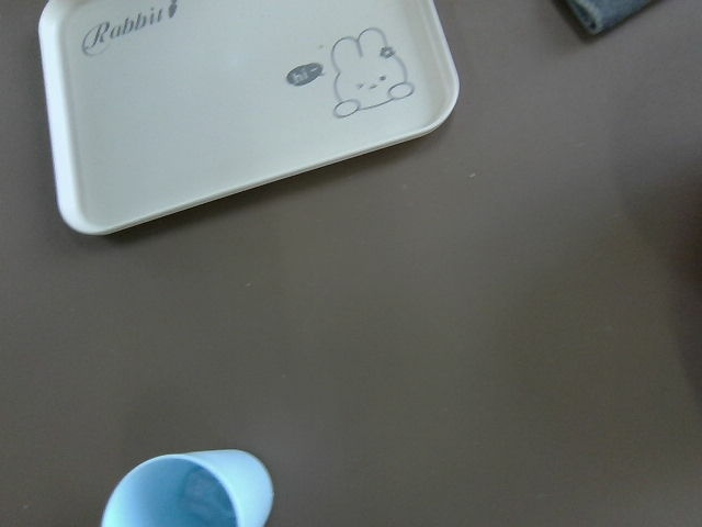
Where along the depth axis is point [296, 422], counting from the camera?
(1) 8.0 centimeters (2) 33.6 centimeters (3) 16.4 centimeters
2
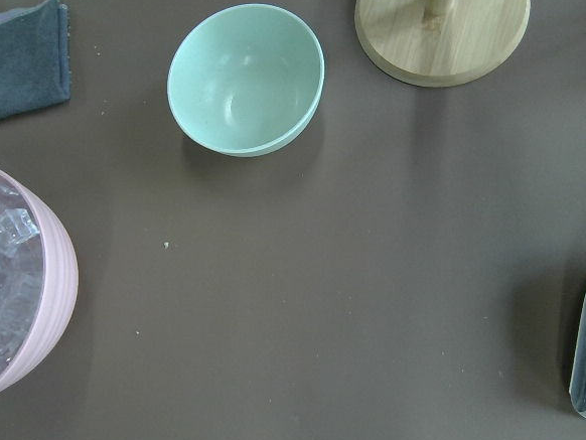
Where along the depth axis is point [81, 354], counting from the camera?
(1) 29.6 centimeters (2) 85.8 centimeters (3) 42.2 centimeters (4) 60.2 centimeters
3
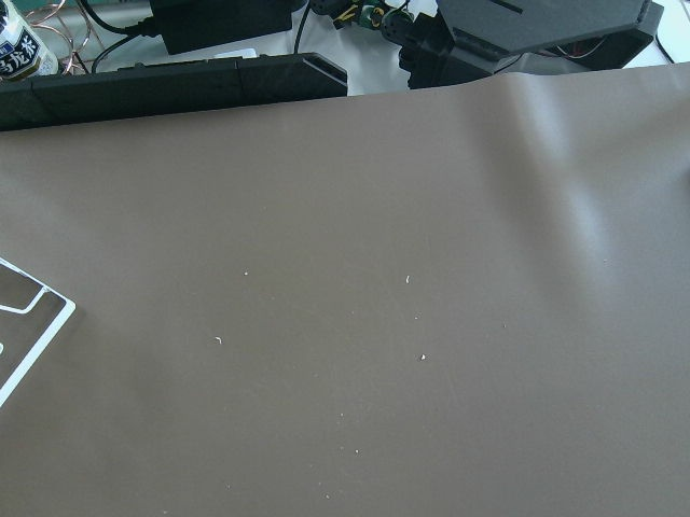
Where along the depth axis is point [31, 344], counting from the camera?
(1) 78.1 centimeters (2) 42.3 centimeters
2
